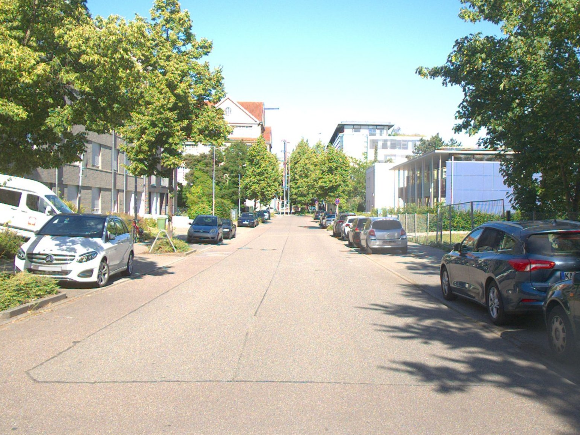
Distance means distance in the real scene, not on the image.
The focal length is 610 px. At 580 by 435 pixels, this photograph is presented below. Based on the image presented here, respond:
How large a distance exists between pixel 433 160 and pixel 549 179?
3967 cm

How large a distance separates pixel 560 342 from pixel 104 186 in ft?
141

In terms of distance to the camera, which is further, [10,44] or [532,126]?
[532,126]

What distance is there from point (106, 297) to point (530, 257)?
8.09m

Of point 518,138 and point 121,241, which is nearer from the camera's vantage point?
point 121,241

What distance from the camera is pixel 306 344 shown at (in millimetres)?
7500

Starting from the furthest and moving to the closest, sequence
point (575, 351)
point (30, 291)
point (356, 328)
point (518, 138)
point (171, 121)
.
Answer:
point (171, 121), point (518, 138), point (30, 291), point (356, 328), point (575, 351)

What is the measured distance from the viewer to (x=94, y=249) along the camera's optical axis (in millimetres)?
13364

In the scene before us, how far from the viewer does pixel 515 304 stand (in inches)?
327

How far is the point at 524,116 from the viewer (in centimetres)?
1645

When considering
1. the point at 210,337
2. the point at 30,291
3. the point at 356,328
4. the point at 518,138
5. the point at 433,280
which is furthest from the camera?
the point at 518,138

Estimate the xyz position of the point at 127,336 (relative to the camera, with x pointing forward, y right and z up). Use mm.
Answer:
(8037, -2131, -1488)

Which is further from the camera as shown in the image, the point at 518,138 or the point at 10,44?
the point at 518,138

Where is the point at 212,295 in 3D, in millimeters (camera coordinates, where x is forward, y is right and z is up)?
(12147, -1538, -1488)

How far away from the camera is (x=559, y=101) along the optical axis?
13.6m

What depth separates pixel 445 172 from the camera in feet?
180

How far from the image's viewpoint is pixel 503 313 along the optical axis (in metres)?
8.66

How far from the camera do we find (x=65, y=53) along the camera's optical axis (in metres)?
11.1

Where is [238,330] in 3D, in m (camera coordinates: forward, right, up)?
(8.38, -0.70, -1.49)

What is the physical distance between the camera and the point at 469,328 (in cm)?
863

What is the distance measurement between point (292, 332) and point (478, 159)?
180ft

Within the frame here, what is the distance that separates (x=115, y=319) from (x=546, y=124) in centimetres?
1268

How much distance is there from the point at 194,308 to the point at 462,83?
443 inches
